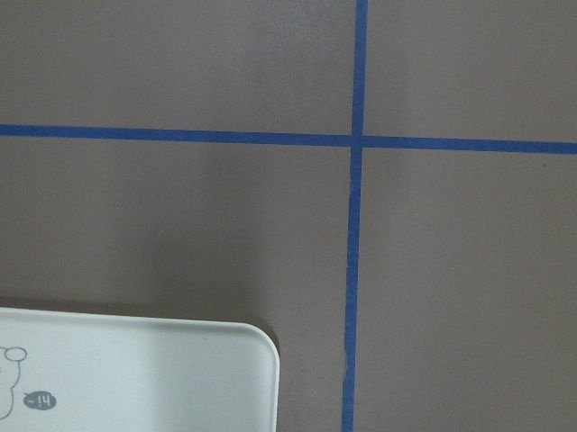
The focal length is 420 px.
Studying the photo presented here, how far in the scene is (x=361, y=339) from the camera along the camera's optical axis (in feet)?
1.17

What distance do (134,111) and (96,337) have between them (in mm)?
198

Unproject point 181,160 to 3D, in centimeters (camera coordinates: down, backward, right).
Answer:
(-4.7, -36.1, -9.3)

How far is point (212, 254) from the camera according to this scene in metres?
0.36

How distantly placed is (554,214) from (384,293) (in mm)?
161

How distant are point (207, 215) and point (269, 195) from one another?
5.6 cm

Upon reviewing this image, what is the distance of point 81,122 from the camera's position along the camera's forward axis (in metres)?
0.36

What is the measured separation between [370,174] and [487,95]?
0.12 m

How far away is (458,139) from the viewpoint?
0.36 m

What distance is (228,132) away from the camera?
361 mm

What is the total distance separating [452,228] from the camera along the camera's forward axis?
35.7 cm

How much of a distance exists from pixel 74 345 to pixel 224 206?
0.17 meters

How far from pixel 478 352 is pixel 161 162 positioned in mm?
317

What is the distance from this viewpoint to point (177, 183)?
361 mm

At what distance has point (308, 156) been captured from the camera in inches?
14.18

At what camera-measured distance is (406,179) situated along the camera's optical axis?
35.9 cm

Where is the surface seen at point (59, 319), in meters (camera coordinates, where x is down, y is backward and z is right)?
(0.090, -0.355, -0.196)

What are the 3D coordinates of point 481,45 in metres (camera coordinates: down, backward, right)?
(-0.147, -0.360, 0.168)
